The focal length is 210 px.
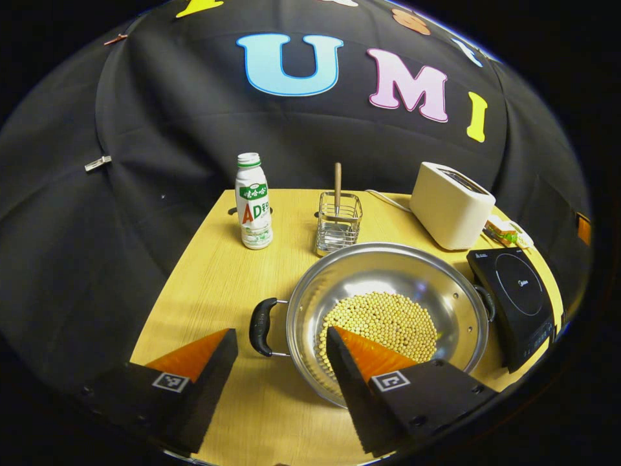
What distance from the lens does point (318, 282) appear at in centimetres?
25.9

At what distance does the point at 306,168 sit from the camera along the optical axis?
0.66 m

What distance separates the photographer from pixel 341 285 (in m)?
0.29

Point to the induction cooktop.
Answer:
(513, 298)

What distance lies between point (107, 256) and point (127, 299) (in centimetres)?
17.4

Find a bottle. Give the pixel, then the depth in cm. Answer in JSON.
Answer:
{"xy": [253, 202], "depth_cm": 32.6}

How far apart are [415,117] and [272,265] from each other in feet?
2.43

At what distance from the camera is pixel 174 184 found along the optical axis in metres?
0.57

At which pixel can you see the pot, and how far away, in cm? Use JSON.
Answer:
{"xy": [384, 285], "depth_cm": 31.0}

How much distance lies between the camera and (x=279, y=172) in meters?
0.66

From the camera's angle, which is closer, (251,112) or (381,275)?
(381,275)

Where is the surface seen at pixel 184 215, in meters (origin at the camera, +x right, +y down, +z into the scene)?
(-0.450, -0.076, 0.640)

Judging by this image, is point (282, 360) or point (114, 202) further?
point (114, 202)

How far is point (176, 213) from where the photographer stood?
0.62 metres

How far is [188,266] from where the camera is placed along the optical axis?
1.065 feet

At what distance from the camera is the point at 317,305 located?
263mm

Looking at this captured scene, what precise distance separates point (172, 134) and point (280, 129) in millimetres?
345

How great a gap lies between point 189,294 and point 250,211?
0.19 m

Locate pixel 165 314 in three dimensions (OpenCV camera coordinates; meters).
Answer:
(-0.211, 0.141, 0.230)

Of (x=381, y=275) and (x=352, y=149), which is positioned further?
(x=352, y=149)
